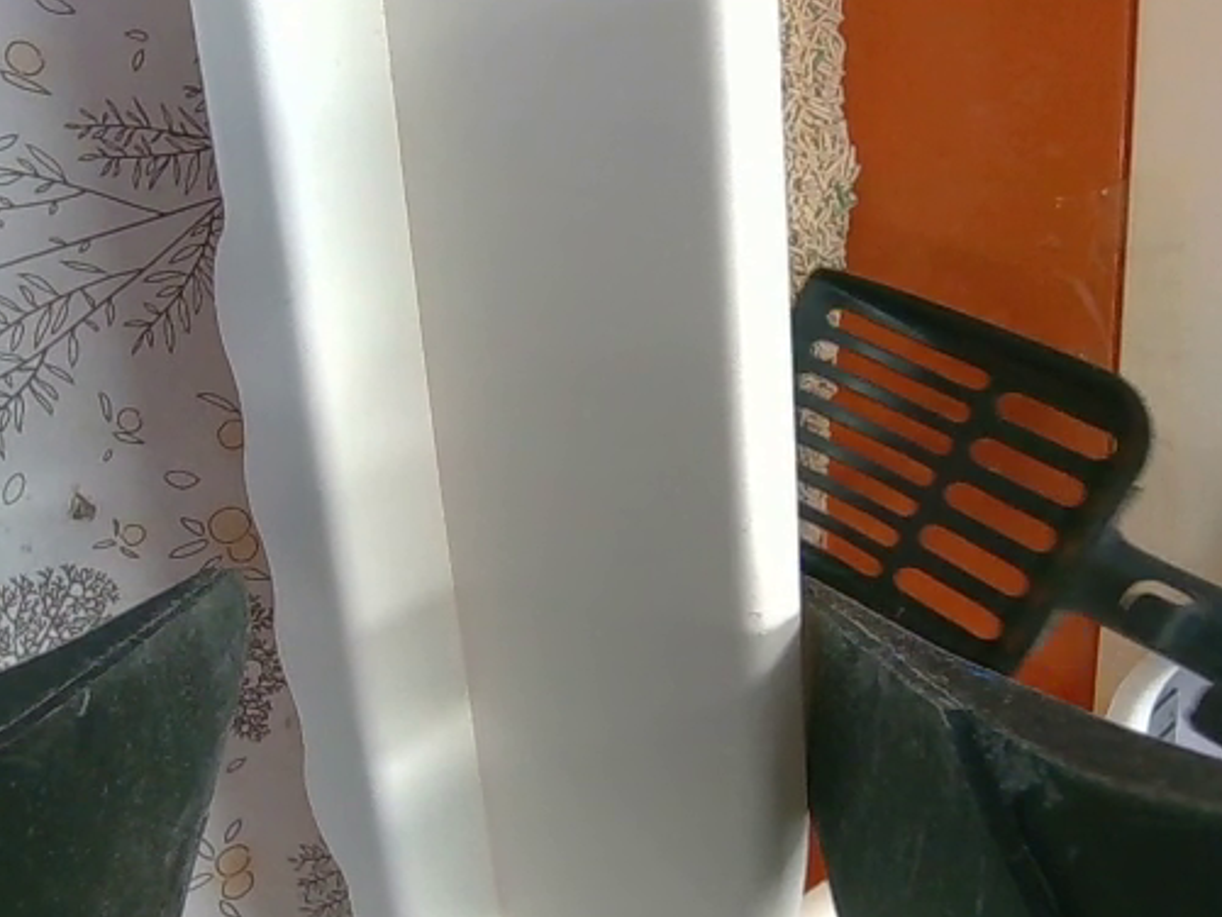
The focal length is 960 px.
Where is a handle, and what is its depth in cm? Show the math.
Location: (1211, 630)
Endpoints: (1177, 663), (1215, 587)
Apparent size = √((1215 - 1177)² + (663 - 587)²) = 85 px
Physical size ≈ 2.1 cm
Depth = focal length · physical size / apparent size = 960 · 2.1 / 85 = 23.7 cm
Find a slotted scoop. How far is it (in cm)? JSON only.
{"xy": [971, 457], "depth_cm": 28.1}
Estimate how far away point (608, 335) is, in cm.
11.6
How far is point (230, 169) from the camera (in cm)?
11.8
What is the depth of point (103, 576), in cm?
23.4
